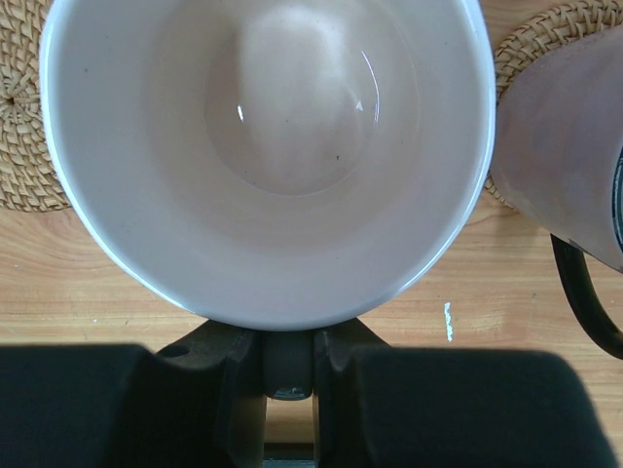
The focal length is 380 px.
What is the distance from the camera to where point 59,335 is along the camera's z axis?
8.45 inches

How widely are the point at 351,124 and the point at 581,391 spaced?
12.6 centimetres

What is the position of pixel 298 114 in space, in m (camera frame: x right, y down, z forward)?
(-0.004, -0.044, 0.143)

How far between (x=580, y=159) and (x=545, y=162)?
0.059 feet

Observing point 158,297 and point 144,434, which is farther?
point 158,297

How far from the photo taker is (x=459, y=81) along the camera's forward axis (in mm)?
80

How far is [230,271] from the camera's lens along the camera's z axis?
0.095 m

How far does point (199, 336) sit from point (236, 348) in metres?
0.012

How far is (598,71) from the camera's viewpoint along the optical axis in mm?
116

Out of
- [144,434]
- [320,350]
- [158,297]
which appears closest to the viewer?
[144,434]

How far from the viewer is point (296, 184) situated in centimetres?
14.9

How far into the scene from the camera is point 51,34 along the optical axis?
67 millimetres

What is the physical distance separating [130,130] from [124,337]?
0.538 feet

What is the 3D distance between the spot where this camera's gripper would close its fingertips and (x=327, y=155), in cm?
5.1

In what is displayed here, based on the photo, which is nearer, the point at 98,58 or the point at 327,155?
the point at 98,58

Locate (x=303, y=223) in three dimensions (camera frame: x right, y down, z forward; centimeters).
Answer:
(-0.2, -0.2, 12.1)

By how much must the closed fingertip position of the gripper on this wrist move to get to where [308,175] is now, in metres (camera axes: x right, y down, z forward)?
(0.006, -0.041, 0.000)

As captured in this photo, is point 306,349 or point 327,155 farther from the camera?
point 327,155

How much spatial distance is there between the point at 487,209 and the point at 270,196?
12.5 cm

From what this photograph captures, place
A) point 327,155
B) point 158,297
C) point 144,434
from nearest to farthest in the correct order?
1. point 144,434
2. point 327,155
3. point 158,297

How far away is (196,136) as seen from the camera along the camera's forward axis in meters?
0.123

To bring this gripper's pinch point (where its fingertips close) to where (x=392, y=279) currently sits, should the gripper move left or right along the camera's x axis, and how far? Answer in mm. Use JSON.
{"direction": "right", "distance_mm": 25}

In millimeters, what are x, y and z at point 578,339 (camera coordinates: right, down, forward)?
(163, 65, 226)

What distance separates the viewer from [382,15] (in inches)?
4.10

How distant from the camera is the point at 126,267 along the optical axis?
79 millimetres

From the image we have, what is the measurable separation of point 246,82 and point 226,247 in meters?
0.069

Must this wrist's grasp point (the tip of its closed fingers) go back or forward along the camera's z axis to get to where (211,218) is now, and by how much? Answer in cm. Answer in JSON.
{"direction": "back", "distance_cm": 4.0}
